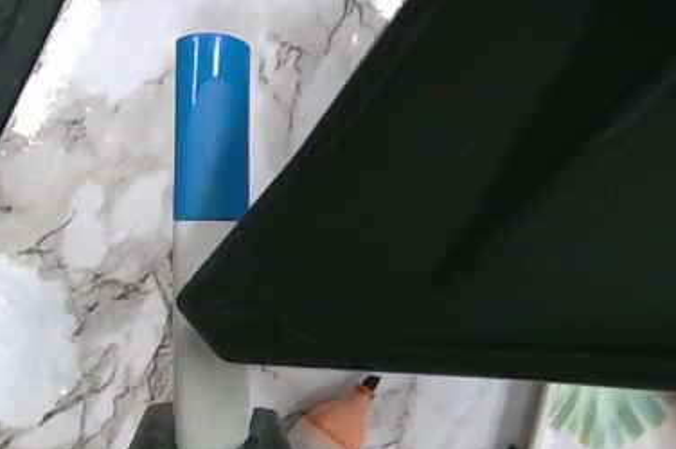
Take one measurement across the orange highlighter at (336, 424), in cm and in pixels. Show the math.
True span ≈ 2.0 cm
Endpoints: (313, 408), (362, 444)
Apparent span = √((362 − 313)² + (444 − 408)²) = 61 px
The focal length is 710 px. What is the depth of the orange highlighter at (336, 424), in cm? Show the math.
Distance = focal length × true span / apparent span = 710 × 2.0 / 61 = 23.3 cm
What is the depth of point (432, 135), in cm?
7.7
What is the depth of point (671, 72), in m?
0.063
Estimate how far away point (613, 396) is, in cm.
24.9
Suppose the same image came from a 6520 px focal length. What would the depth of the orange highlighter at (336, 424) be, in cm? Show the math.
Distance = focal length × true span / apparent span = 6520 × 2.0 / 61 = 213.8 cm
